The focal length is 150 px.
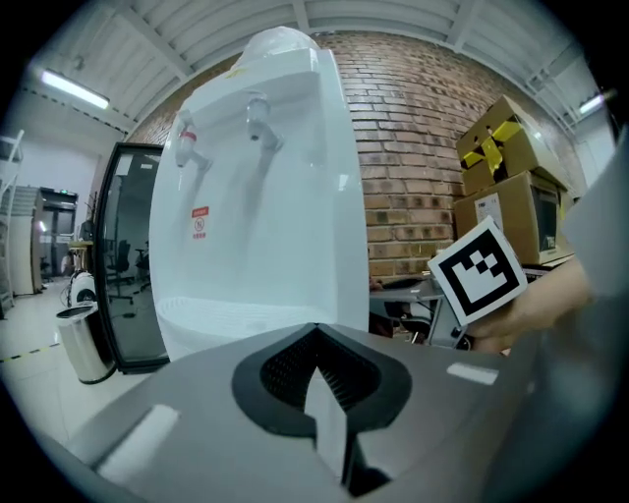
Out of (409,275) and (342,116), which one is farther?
(409,275)

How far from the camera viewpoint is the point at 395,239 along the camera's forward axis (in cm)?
49.7

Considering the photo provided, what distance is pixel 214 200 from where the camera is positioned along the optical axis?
167 millimetres

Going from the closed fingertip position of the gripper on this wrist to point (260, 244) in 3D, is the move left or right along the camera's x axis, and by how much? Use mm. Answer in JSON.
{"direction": "left", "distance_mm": 65}

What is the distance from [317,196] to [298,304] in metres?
0.111

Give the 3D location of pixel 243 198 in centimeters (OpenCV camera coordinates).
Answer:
(-8.3, -6.1, 16.0)

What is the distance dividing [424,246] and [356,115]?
0.627 meters

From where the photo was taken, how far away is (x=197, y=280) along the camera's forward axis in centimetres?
16.9

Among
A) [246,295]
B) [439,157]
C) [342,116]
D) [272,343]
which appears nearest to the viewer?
[272,343]

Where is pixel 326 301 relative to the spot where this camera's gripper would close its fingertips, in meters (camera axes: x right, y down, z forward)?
(0.005, -0.005, 0.028)

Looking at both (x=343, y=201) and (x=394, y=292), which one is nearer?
(x=343, y=201)

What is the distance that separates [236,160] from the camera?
0.164 metres

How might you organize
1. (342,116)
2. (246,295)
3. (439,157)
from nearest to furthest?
1. (342,116)
2. (246,295)
3. (439,157)

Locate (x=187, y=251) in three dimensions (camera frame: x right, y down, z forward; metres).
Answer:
(-0.178, 0.001, 0.173)

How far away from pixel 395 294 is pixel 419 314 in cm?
3.5

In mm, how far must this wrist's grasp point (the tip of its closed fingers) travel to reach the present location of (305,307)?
38

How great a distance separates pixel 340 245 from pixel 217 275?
0.151 meters

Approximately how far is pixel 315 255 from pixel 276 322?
7.6cm

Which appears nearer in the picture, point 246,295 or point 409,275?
point 246,295

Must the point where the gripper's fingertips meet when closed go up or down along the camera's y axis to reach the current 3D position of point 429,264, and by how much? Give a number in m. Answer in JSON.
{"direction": "up", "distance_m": 0.042}

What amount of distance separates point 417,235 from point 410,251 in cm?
6.9

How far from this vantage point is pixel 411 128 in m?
0.472

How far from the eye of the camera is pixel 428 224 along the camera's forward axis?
1.557ft

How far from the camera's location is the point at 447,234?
0.461 metres

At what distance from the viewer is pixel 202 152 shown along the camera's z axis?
0.174 meters

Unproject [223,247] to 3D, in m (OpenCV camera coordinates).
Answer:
(-0.108, -0.005, 0.163)

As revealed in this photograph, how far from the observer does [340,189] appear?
4.58 inches
